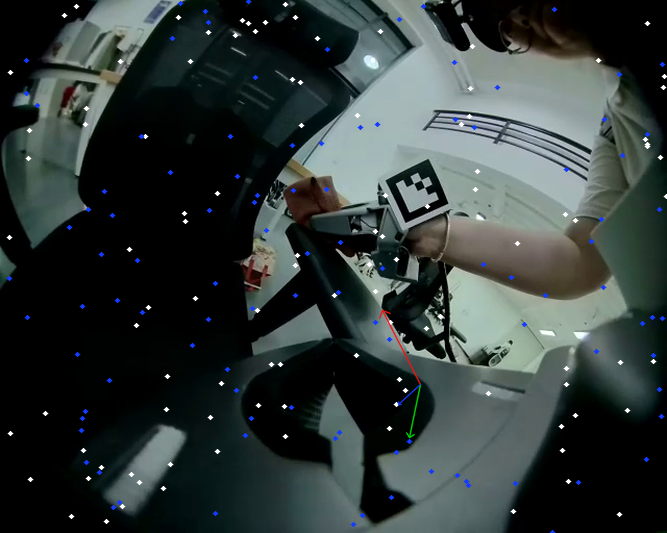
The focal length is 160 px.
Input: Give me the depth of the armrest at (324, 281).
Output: roughly 0.5 ft
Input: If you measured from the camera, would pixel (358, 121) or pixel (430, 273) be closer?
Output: pixel (430, 273)
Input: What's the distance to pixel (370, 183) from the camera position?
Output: roughly 9.4 ft
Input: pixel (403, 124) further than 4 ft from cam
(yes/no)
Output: yes
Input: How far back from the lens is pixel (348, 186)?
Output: roughly 9.1 ft
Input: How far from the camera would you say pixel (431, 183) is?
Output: roughly 0.5 ft
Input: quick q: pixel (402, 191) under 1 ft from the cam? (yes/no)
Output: yes
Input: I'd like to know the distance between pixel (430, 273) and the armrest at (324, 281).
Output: roughly 3.2 ft
